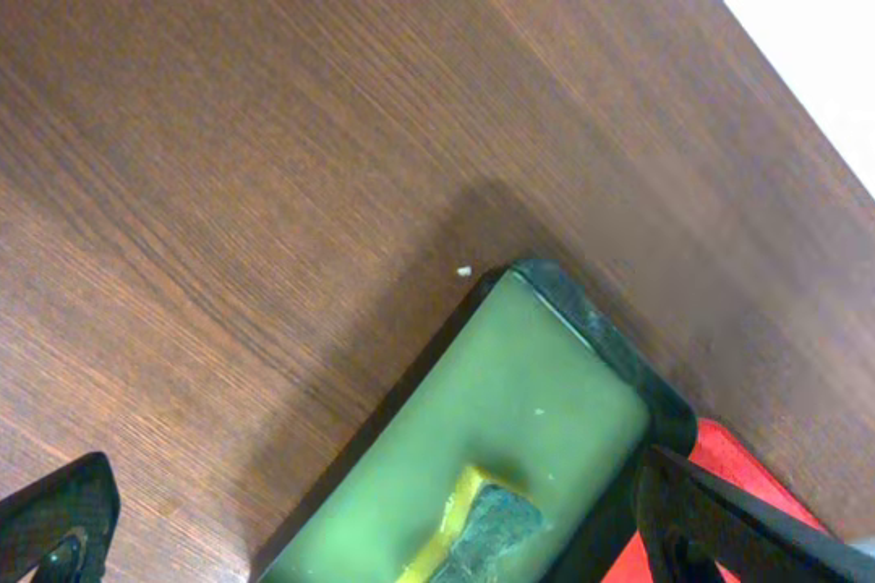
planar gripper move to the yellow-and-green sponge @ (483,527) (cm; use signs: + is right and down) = [6.5, 20.2]
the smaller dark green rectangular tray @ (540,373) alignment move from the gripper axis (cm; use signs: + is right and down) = [11.0, 13.5]
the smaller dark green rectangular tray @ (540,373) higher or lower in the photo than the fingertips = higher
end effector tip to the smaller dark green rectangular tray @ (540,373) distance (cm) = 28.7
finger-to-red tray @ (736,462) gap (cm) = 42.8
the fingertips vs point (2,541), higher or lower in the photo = higher
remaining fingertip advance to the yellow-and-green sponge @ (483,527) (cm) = 15.7
